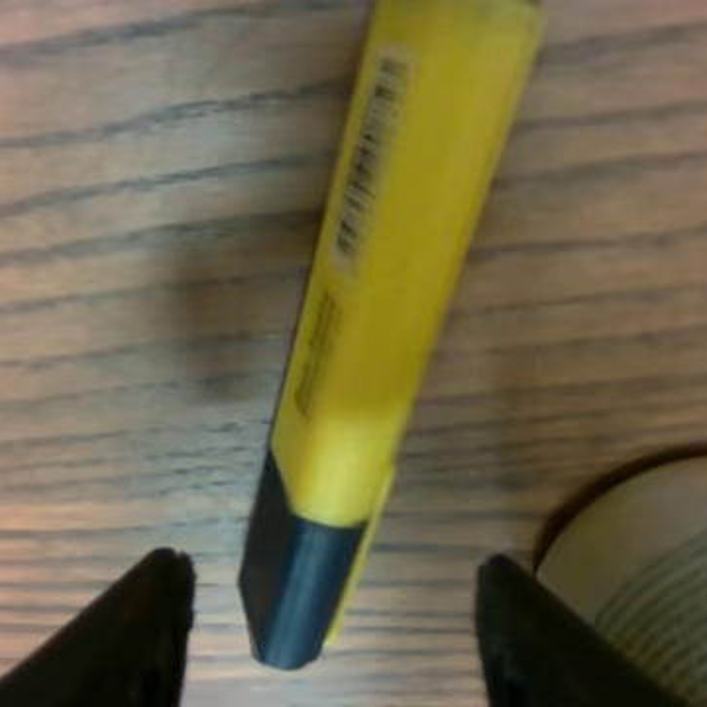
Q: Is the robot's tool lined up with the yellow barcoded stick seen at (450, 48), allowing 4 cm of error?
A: Nope
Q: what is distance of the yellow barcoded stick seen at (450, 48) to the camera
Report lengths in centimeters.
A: Approx. 7.2 cm
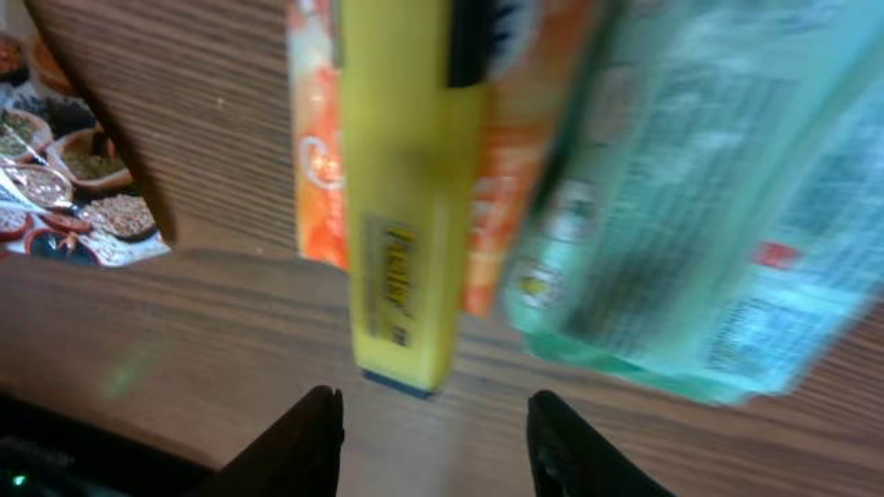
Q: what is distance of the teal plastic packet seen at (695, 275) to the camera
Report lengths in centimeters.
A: Approx. 8.6 cm
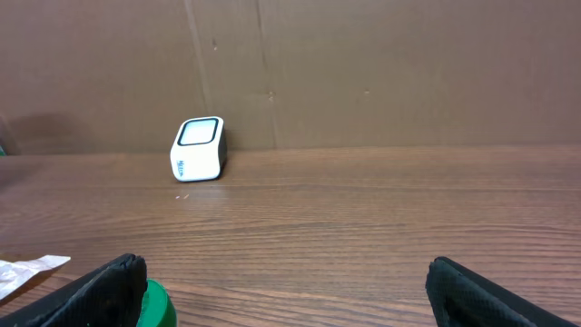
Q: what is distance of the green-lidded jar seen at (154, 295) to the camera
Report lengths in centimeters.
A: Approx. 21.6 cm
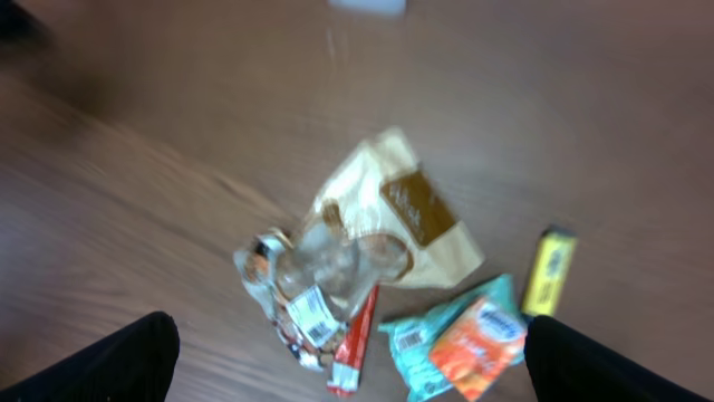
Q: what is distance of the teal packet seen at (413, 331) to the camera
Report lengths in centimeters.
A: Approx. 34.4 cm
